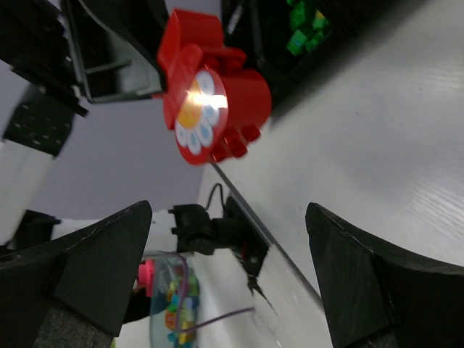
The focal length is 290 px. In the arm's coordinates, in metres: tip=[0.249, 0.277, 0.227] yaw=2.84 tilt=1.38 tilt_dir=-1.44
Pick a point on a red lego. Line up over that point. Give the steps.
Red lego: at (216, 101)
Going straight down, the gripper lands: right of the image
Gap right in the image ≈ 0.009 m, ignoring height (the point only appears left of the landing spot because of the viewpoint)
Gap up in the image ≈ 0.055 m
Image right, in the arm's axes = (cos(yaw), sin(yaw)) = (cos(2.84), sin(2.84)) = (-0.955, 0.297)
Image up, in the arm's axes = (-sin(yaw), cos(yaw)) = (-0.297, -0.955)
Move = gap right * image right + gap up * image up = 0.009 * (-0.955, 0.297) + 0.055 * (-0.297, -0.955) = (-0.025, -0.050) m
New position = tip + move = (0.249, 0.277) + (-0.025, -0.050) = (0.224, 0.227) m
Length of the move = sqrt((-0.025)^2 + (-0.050)^2) = 0.056 m
Lined up before moving (within 0.02 m)? 0.056 >= 0.02, so no
